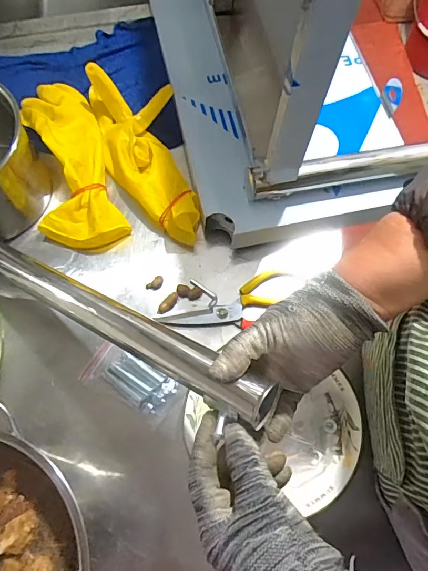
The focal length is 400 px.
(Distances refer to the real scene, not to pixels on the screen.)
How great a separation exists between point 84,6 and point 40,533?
129.9cm

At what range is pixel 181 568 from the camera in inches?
15.35

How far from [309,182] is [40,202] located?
0.363 metres

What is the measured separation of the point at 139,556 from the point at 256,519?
0.213 meters

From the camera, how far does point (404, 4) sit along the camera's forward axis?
1618 millimetres

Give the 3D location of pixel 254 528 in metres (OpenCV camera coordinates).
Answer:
(0.025, 0.152, 0.249)

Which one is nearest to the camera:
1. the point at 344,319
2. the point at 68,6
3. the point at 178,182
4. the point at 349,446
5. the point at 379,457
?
the point at 344,319

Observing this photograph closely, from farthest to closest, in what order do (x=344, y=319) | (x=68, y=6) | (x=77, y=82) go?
(x=68, y=6) → (x=77, y=82) → (x=344, y=319)

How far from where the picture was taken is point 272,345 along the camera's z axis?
0.980 ft

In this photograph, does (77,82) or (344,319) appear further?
(77,82)

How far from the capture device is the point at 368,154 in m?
0.474

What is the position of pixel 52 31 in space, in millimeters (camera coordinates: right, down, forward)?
(-275, -434, 679)

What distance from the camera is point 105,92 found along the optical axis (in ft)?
1.773

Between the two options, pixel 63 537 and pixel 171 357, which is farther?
pixel 63 537

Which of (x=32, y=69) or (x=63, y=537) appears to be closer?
(x=63, y=537)

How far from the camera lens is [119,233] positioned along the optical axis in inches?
20.16

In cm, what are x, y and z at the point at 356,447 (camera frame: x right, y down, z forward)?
(14.1, 16.1, 39.5)

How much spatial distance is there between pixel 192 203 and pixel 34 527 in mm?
384

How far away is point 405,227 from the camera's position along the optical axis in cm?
29.4

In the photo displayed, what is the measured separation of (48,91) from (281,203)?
381 mm

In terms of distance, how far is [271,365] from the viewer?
0.337 m

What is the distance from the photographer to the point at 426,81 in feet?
4.997

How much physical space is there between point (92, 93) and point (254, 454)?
1.740 ft
